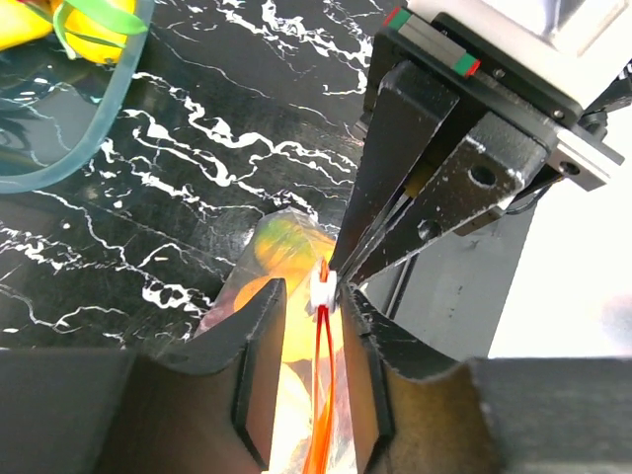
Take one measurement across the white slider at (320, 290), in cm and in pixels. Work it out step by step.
Real size ≈ 1.1 cm
Edges: (310, 290), (334, 290)
Apparent size = 334 - 310 = 24 px
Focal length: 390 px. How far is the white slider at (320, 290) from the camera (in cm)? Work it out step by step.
Depth = focal length · real size / apparent size = 390 · 1.1 / 24 = 17.9 cm
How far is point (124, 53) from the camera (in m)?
0.30
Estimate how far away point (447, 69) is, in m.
0.11
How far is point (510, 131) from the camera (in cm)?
10.5
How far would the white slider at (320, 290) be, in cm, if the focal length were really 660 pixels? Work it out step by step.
Depth = focal length · real size / apparent size = 660 · 1.1 / 24 = 30.3 cm
